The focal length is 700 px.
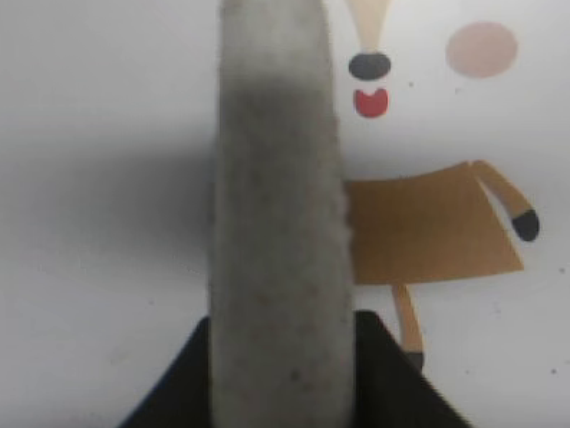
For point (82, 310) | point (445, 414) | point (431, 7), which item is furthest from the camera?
point (82, 310)

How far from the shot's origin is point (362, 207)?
149 millimetres

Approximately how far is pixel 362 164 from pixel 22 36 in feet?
0.247

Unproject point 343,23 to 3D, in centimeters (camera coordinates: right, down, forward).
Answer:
(1.2, -3.8, 14.0)

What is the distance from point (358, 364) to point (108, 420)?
0.298ft

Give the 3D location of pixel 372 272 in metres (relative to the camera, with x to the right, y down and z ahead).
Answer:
(0.019, 0.013, 0.152)

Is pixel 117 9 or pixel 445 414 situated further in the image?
pixel 117 9

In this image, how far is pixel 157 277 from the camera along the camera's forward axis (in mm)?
157

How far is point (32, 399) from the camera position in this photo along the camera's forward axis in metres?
0.168

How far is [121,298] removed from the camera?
15.9cm

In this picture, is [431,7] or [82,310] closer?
[431,7]

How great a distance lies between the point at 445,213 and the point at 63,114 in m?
0.083

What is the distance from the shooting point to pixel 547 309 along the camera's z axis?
15.0 cm

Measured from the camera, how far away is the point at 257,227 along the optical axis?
9.0cm

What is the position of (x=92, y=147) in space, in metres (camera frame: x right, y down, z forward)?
(-0.041, -0.014, 0.152)

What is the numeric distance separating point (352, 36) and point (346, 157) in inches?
0.95

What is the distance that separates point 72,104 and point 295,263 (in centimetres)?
8.2

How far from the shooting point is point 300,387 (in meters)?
0.088

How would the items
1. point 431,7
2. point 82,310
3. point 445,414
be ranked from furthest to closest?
point 82,310, point 431,7, point 445,414

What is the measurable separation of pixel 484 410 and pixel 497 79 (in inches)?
2.85

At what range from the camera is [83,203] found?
155 mm

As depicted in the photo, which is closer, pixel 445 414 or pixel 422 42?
pixel 445 414

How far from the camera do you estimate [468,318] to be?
0.498ft
